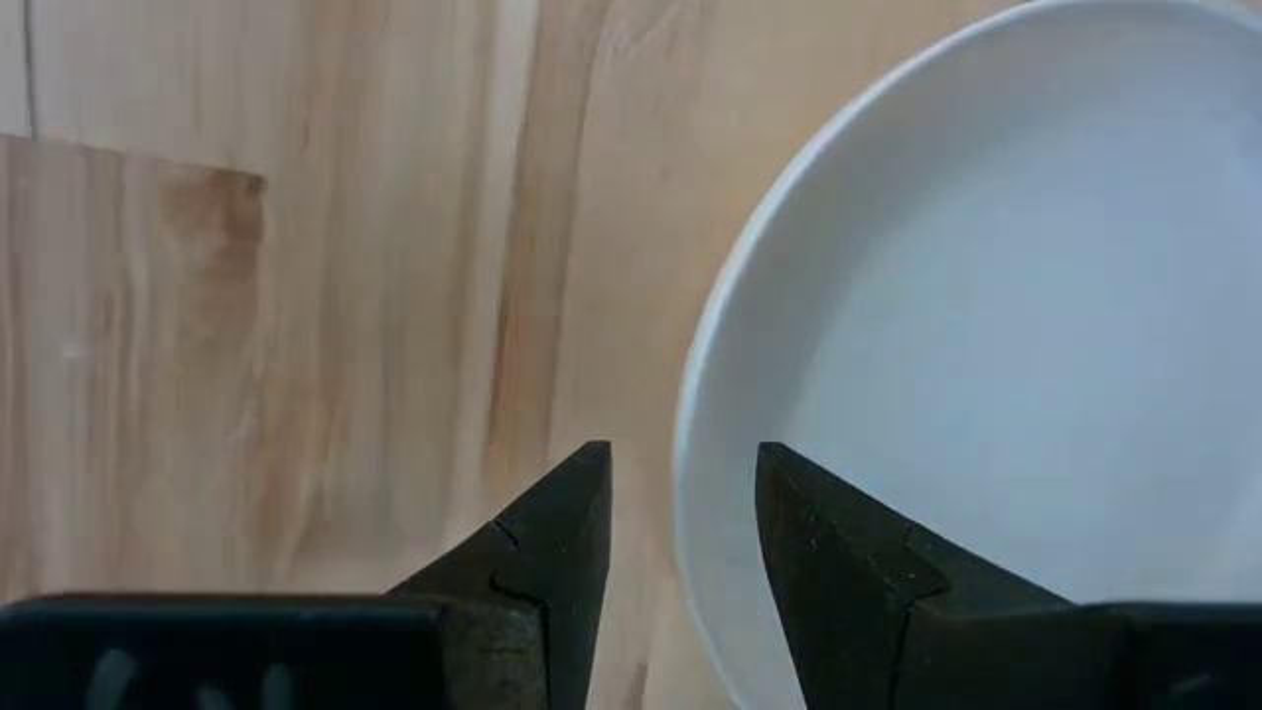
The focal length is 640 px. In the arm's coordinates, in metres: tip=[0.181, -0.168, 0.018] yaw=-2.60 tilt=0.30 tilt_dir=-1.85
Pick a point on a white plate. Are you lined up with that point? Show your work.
White plate: at (979, 328)
Going straight down, the gripper lands at: (647, 425)
Gap right in the picture ≈ 0.078 m
Gap up in the picture ≈ 0.021 m
Picture right, in the arm's axes = (cos(yaw), sin(yaw)) = (cos(-2.60), sin(-2.60)) = (-0.857, -0.516)
Picture up, in the arm's axes = (-sin(yaw), cos(yaw)) = (0.516, -0.857)
Move = gap right * picture right + gap up * picture up = 0.078 * (-0.857, -0.516) + 0.021 * (0.516, -0.857) = (-0.056, -0.058) m
New position = tip + move = (0.181, -0.168) + (-0.056, -0.058) = (0.125, -0.226) m
Length of the move = sqrt((-0.056)^2 + (-0.058)^2) = 0.081 m
Lined up (within 0.02 m)? 0.081 >= 0.02, so no
